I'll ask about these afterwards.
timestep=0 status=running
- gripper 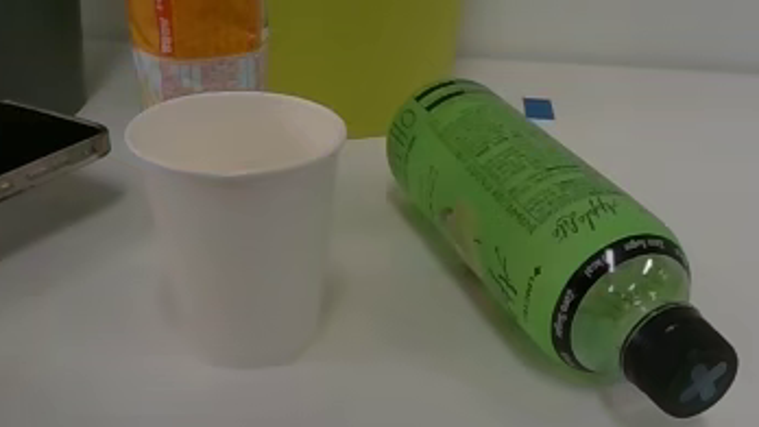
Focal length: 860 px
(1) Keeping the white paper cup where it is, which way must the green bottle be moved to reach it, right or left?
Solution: Left
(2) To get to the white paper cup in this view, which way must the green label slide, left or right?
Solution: Left
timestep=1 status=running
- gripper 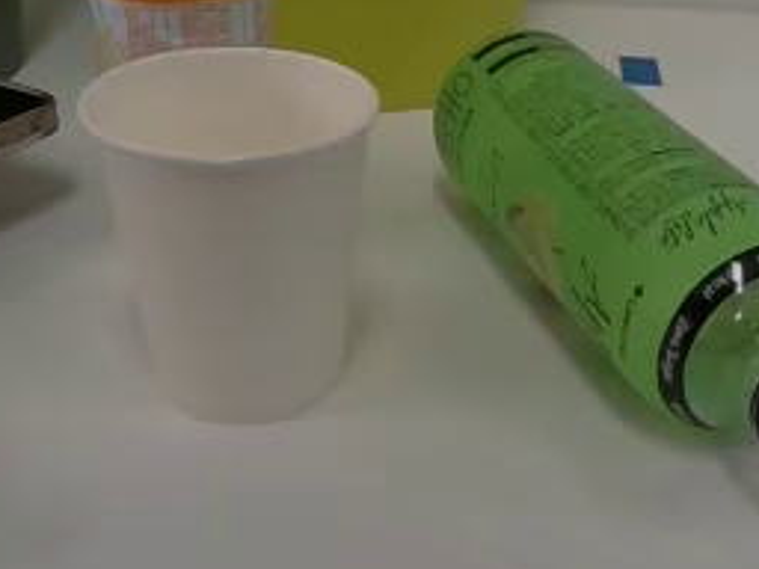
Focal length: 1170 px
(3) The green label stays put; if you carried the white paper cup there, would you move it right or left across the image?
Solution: Right
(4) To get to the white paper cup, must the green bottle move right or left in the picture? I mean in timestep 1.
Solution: Left
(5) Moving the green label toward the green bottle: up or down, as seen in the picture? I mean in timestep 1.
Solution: Down
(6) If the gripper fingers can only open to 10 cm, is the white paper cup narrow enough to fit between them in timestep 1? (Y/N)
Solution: Y
